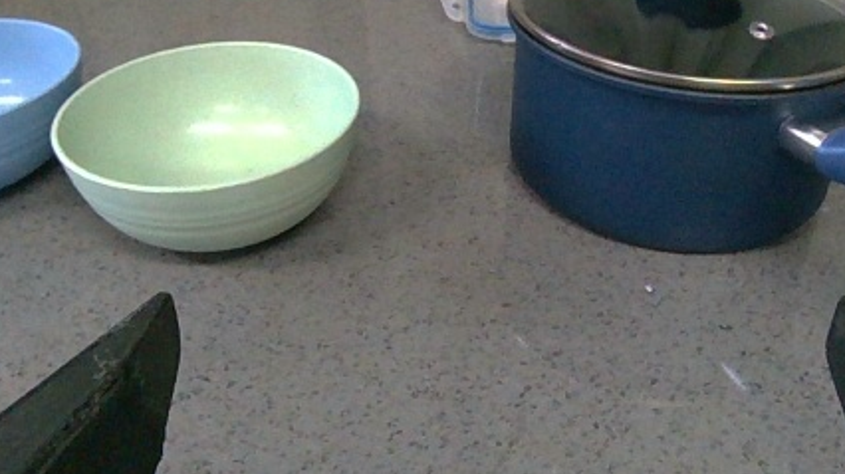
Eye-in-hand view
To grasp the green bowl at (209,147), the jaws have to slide left.
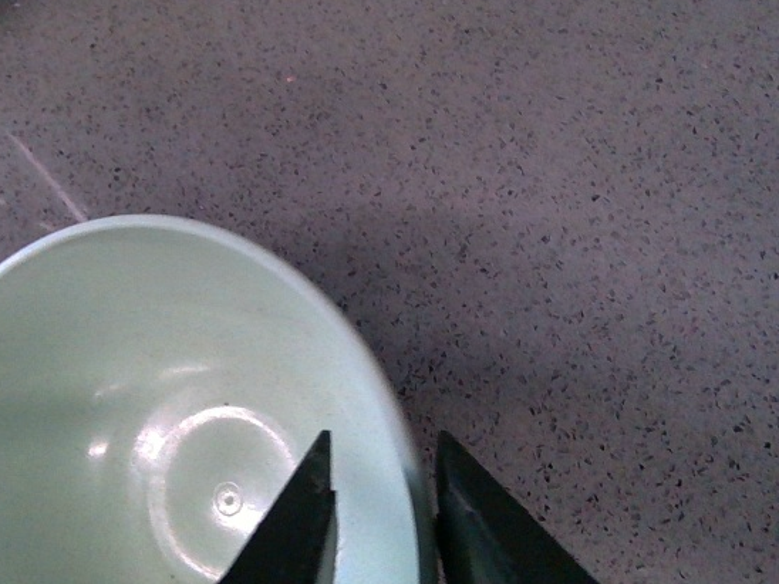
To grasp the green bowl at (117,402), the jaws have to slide left.
